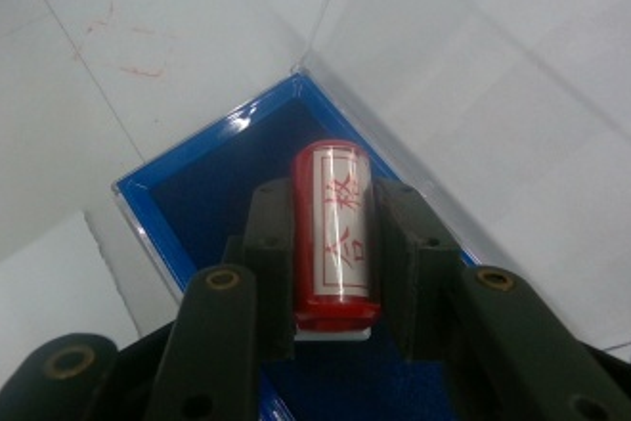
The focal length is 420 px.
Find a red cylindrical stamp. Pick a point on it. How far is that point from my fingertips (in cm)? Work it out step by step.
Where the fingertips would meet: at (328, 215), depth ≈ 11.2 cm
Red cylindrical stamp: at (337, 307), depth ≈ 8.2 cm
Ahead = object depth - fingertip depth = 8.2 - 11.2 = -3.0 cm
Right of the fingertips ≈ -0.1 cm
Down from the fingertips ≈ 1.7 cm
Straight-line distance = sqrt(ahead^2 + right^2 + down^2) = sqrt((-3.0)^2 + (-0.1)^2 + 1.7^2) = 3.4 cm
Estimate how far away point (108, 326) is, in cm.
14.4
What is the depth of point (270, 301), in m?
0.077
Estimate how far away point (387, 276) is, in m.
0.085
